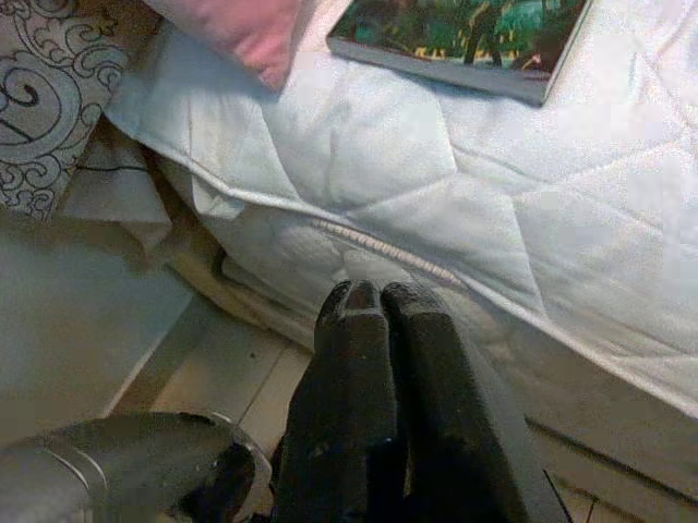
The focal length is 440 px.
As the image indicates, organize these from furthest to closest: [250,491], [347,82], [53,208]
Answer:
1. [250,491]
2. [53,208]
3. [347,82]

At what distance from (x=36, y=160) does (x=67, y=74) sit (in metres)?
0.068

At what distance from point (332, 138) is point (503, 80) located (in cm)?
11.4

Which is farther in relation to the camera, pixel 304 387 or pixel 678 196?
pixel 678 196

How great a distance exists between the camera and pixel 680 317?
23.7cm

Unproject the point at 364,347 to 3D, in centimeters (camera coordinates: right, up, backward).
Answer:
(0.3, -1.3, -6.7)

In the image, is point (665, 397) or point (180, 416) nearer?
point (665, 397)

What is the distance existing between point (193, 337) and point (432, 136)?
766mm

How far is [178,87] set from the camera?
364 millimetres

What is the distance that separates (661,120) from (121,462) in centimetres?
41.0

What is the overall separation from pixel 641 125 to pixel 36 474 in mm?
414

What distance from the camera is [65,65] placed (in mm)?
326

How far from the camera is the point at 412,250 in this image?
31.1 centimetres

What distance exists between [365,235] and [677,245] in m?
0.187

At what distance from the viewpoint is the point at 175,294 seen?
0.838 meters

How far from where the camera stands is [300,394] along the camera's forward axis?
6.9cm

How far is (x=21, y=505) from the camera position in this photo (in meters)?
0.267

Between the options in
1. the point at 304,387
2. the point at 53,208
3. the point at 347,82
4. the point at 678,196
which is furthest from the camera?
the point at 53,208

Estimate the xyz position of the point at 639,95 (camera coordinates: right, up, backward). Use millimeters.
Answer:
(160, 90, -242)

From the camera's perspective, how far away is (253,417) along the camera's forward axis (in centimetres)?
84.3

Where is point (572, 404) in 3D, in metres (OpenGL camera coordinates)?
(0.184, -0.119, -0.363)

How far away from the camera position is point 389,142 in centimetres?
28.7

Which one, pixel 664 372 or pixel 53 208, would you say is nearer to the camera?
pixel 664 372
